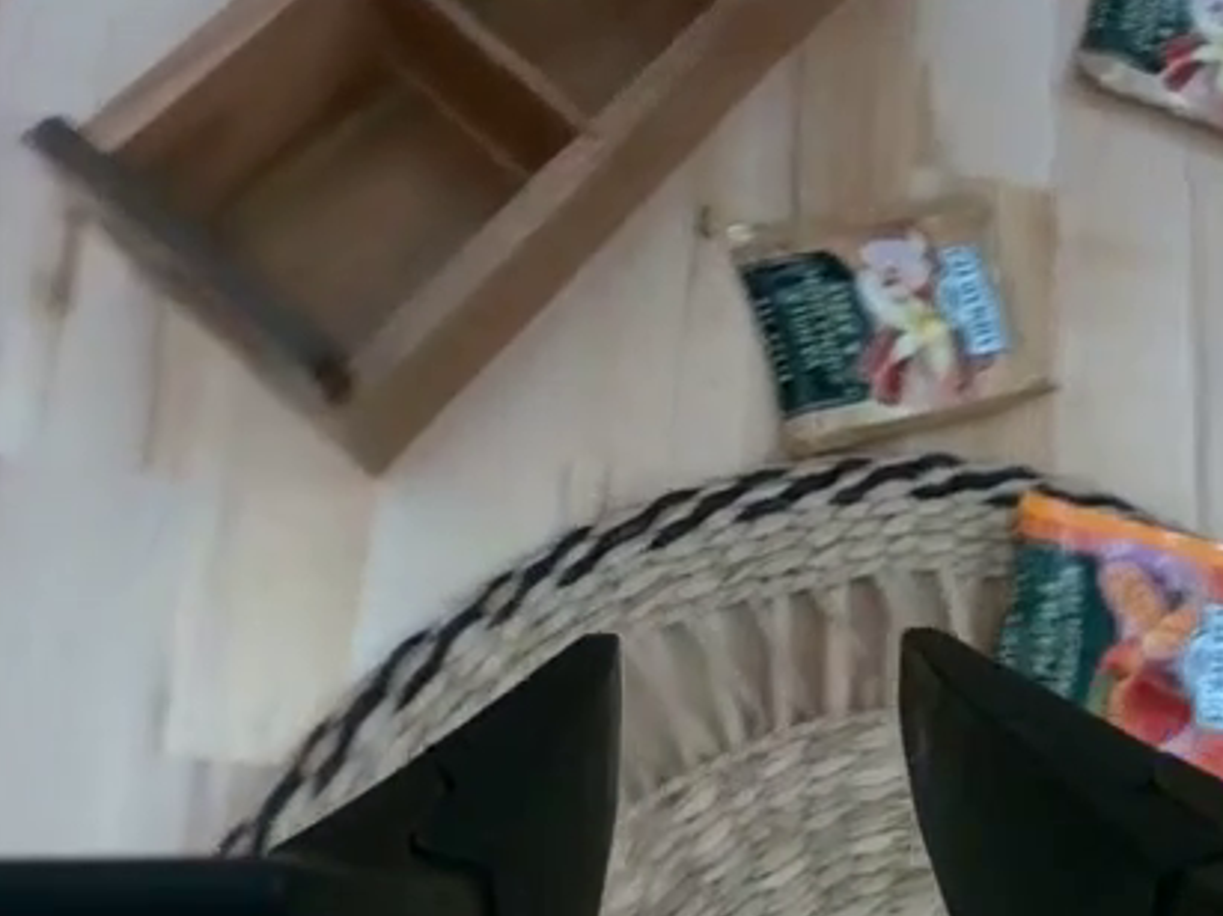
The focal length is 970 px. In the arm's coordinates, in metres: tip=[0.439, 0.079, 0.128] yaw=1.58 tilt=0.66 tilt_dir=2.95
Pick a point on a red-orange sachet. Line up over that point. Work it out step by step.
Red-orange sachet: pixel (1144, 629)
Where the gripper would land: (647, 743)
Gap right in the picture ≈ 0.124 m
Gap up in the picture ≈ 0.028 m
Picture right, in the arm's axes = (cos(yaw), sin(yaw)) = (cos(1.58), sin(1.58)) = (-0.009, 1.000)
Picture up, in the arm's axes = (-sin(yaw), cos(yaw)) = (-1.000, -0.009)
Move = gap right · picture right + gap up · picture up = 0.124 · (-0.009, 1.000) + 0.028 · (-1.000, -0.009) = (-0.029, 0.124) m
Target = tip + move = (0.439, 0.079) + (-0.029, 0.124) = (0.410, 0.203) m
Length of the move = √((-0.029)² + 0.124²) = 0.127 m
Lined up before moving (within 0.02 m)? 0.127 ≥ 0.02, so no
